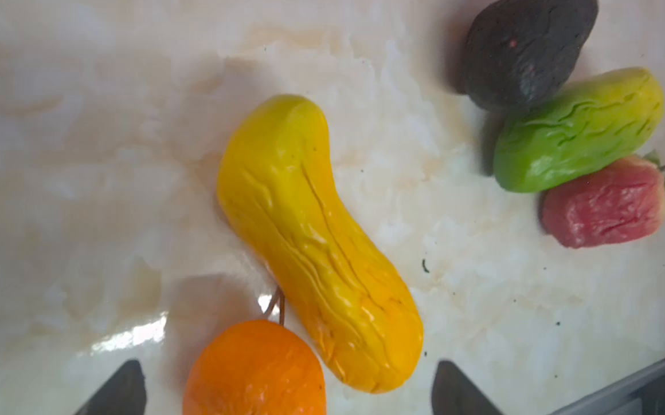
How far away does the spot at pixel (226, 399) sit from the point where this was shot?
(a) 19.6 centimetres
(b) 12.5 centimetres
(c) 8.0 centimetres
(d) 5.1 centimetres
b
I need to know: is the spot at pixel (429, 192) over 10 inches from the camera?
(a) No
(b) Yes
a
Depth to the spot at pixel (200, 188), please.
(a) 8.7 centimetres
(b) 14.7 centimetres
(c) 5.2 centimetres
b
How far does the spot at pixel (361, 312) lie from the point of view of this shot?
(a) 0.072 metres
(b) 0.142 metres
b
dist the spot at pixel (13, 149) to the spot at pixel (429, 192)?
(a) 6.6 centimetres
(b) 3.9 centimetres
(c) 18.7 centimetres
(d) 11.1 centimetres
c
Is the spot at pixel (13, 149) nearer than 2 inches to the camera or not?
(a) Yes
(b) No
b
